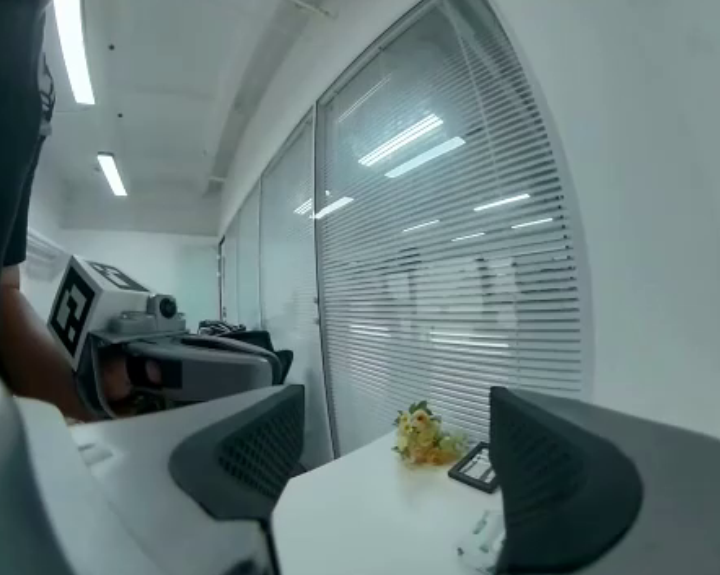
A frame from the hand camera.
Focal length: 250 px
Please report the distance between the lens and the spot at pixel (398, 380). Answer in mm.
922 mm
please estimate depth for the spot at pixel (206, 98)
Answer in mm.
2455 mm
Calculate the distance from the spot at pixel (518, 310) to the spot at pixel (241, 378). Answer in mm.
616 mm
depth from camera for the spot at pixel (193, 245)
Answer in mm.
5136 mm
